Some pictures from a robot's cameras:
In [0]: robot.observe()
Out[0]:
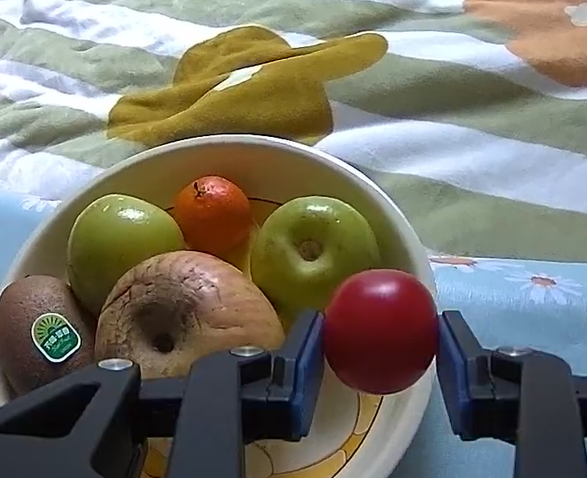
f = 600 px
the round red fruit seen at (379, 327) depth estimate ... 13.2 cm
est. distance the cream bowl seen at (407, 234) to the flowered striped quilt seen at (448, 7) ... 51.3 cm
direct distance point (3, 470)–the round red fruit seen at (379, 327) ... 8.8 cm
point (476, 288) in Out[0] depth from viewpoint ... 26.3 cm
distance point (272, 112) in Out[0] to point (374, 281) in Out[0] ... 45.6 cm
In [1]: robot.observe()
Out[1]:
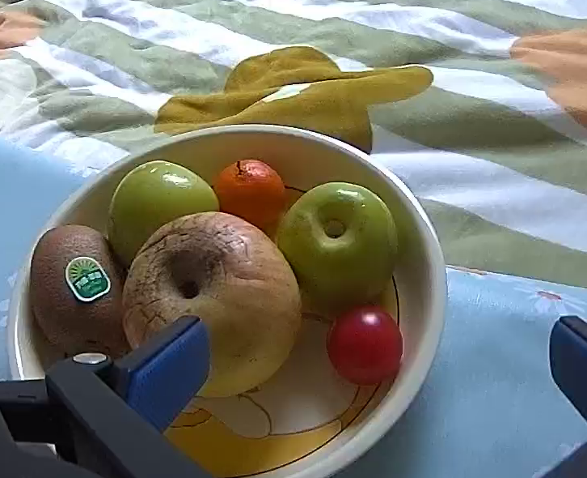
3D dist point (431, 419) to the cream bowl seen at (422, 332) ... 4.1 cm
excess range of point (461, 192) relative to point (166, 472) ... 47.8 cm
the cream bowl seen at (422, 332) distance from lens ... 23.1 cm
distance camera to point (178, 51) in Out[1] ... 76.2 cm
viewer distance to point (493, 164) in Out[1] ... 56.0 cm
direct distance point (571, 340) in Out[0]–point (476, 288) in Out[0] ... 5.0 cm
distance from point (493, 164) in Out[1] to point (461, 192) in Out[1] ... 5.0 cm
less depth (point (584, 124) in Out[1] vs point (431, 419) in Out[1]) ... point (431, 419) in Out[1]
